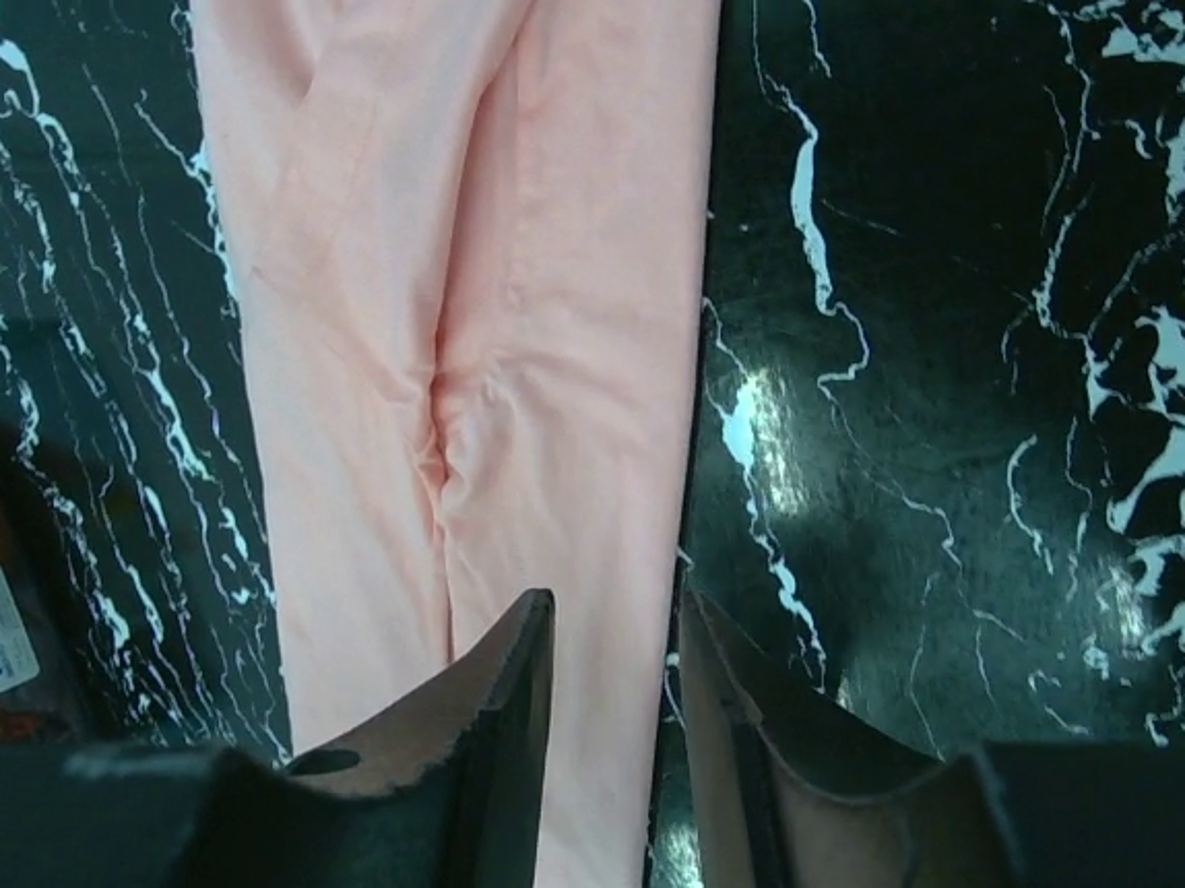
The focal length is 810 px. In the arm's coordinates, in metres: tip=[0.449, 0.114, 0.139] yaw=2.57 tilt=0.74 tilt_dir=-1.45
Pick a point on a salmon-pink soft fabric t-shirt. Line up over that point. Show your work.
Salmon-pink soft fabric t-shirt: pixel (461, 184)
Going straight down, the gripper lands at: (825, 453)
Offset right in the picture ≈ -0.133 m
Offset up in the picture ≈ 0.083 m
Picture right, in the arm's axes = (cos(yaw), sin(yaw)) = (cos(2.57), sin(2.57)) = (-0.841, 0.541)
Picture up, in the arm's axes = (-sin(yaw), cos(yaw)) = (-0.541, -0.841)
Move = offset right × picture right + offset up × picture up = -0.133 × (-0.841, 0.541) + 0.083 × (-0.541, -0.841) = (0.067, -0.142) m
New position = tip + move = (0.449, 0.114) + (0.067, -0.142) = (0.516, -0.028) m
Distance to move = √(0.067² + (-0.142)²) = 0.157 m
Lined up before moving (within 0.02 m)? 0.157 ≥ 0.02, so no
